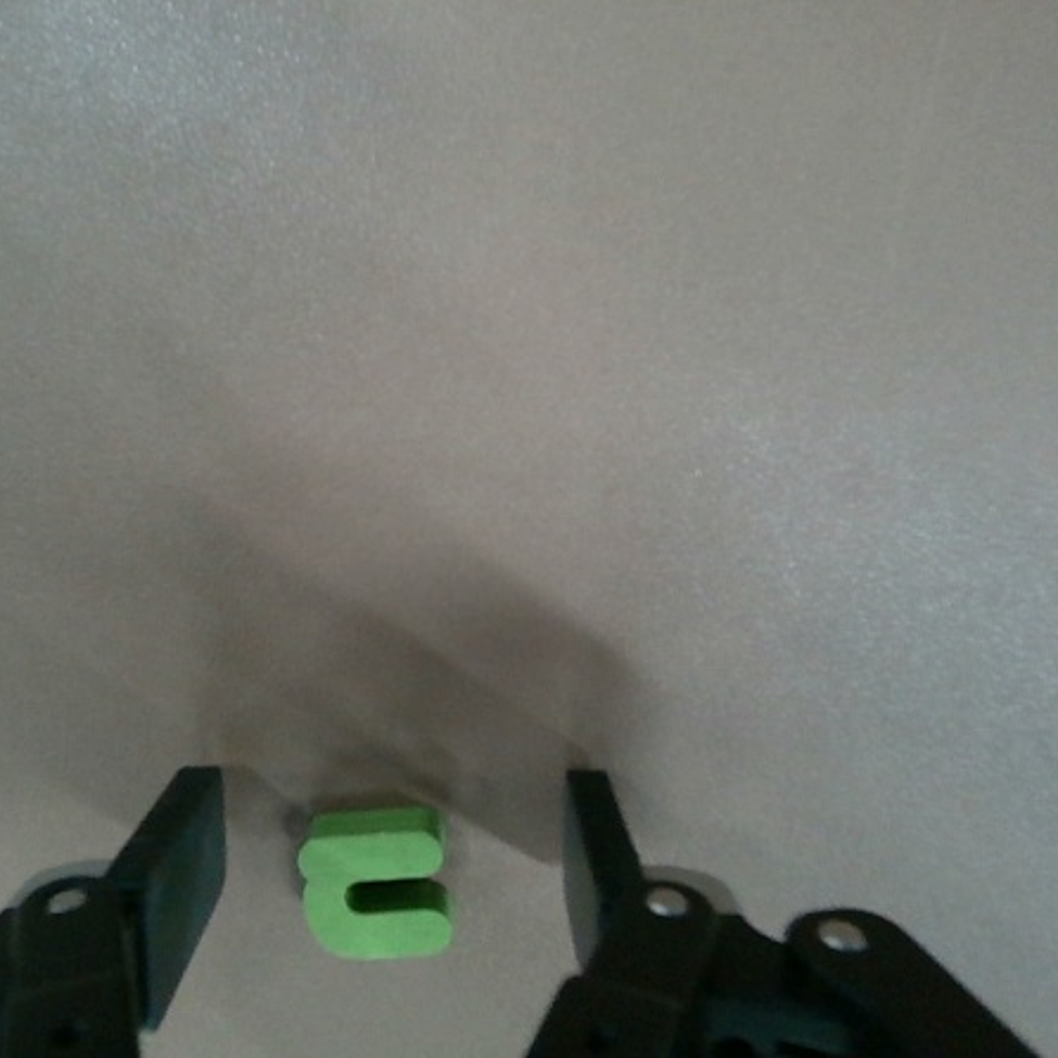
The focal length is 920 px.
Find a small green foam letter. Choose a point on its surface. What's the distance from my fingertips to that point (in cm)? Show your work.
Where the fingertips would meet: at (391, 846), depth ≈ 16.4 cm
Small green foam letter: at (375, 904), depth ≈ 15.4 cm
Ahead = object depth - fingertip depth = 15.4 - 16.4 = -1.0 cm
Right of the fingertips ≈ -0.2 cm
Down from the fingertips ≈ 0.6 cm
Straight-line distance = sqrt(ahead^2 + right^2 + down^2) = sqrt((-1.0)^2 + (-0.2)^2 + 0.6^2) = 1.2 cm
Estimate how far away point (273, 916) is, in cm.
16.1
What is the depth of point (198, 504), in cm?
14.8
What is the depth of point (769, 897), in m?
0.158
